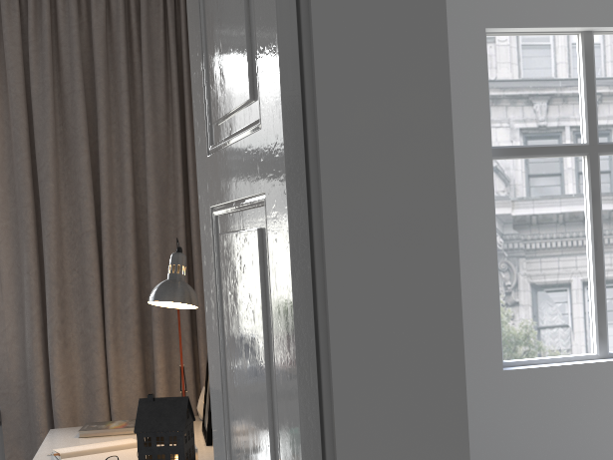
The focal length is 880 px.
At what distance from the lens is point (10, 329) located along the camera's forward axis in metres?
3.42

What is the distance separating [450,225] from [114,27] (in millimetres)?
2436

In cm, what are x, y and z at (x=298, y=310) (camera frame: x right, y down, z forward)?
(-1, 13, 141)

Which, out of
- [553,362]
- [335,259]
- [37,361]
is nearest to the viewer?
[335,259]

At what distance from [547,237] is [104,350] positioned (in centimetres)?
494

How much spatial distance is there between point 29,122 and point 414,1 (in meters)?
2.40

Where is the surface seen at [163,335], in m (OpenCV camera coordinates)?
(-0.55, 0.41, 3.43)

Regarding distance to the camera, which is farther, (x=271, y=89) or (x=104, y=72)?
(x=104, y=72)

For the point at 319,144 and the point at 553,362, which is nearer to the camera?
the point at 319,144

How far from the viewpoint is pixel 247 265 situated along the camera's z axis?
5.44 ft

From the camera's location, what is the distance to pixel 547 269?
7451 mm

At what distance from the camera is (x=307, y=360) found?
1410 millimetres

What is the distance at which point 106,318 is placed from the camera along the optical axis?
344 cm

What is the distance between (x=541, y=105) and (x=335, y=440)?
6.53m

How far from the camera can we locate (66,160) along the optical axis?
3477 millimetres

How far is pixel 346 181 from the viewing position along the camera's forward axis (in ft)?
4.66

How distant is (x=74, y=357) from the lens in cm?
343

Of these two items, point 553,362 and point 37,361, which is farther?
point 553,362

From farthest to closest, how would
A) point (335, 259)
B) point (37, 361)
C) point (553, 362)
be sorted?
point (553, 362), point (37, 361), point (335, 259)

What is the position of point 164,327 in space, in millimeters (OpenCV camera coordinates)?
(-551, 381, 3443)

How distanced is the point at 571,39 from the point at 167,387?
17.9 feet

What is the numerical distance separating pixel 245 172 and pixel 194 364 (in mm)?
2040

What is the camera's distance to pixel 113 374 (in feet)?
11.2
